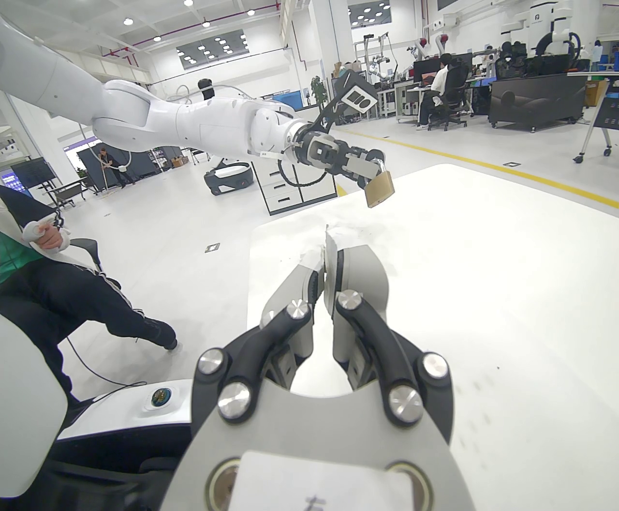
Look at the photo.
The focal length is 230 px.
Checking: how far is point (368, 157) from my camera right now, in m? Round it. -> The depth of point (368, 157) is 0.36 meters.
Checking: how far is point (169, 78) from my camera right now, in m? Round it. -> The depth of point (169, 78) is 5.18 meters.
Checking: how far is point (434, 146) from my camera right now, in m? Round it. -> The depth of point (434, 146) is 3.27 meters.
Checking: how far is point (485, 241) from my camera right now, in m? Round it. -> The depth of point (485, 241) is 0.36 meters.
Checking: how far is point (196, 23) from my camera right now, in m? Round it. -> The depth of point (196, 23) is 4.84 meters.
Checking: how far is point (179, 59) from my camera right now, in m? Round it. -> The depth of point (179, 59) is 5.14 meters.
